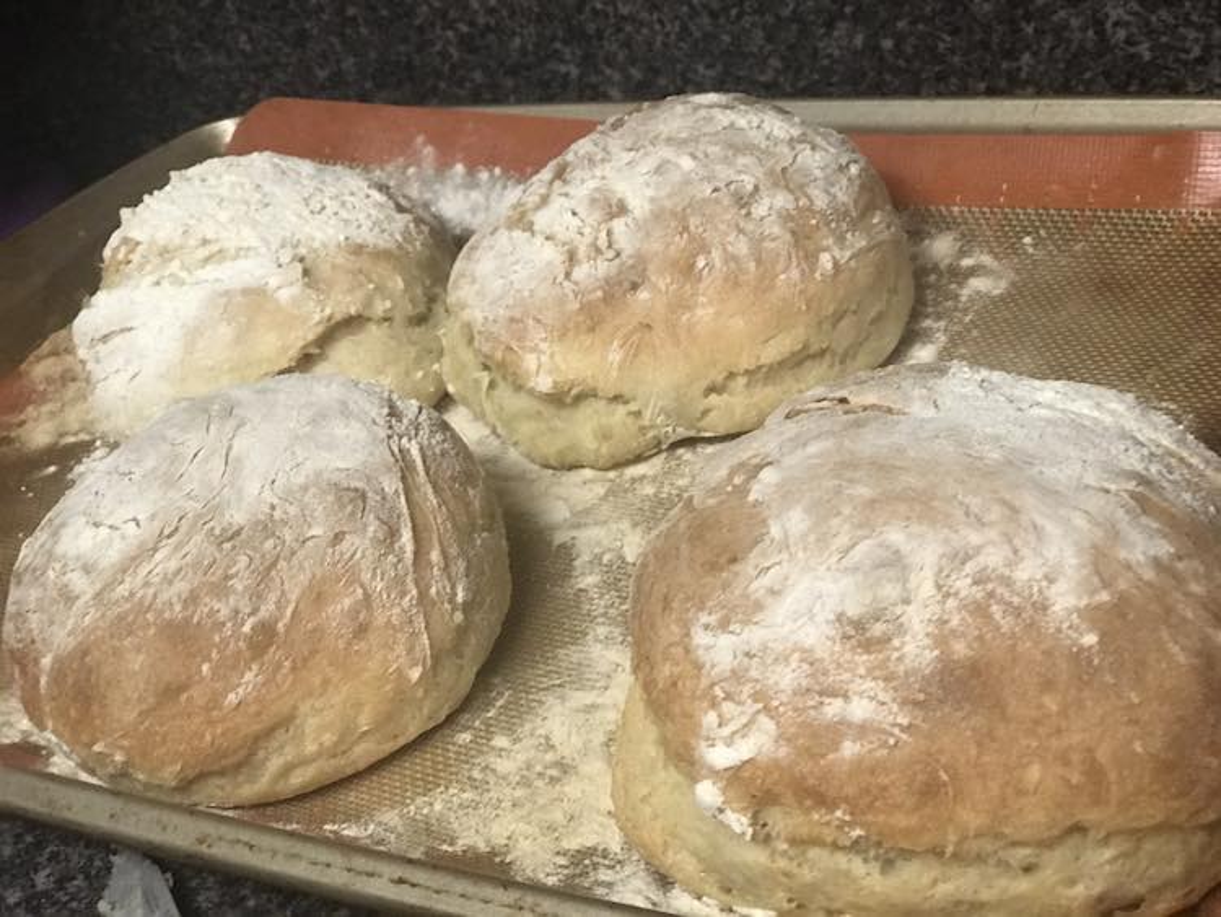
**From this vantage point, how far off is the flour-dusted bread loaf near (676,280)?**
About 576 mm

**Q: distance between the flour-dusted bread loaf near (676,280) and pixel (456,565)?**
About 110 mm

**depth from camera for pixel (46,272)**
About 692 mm

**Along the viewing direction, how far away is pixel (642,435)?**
About 585 mm

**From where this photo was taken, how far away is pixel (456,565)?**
About 532 mm

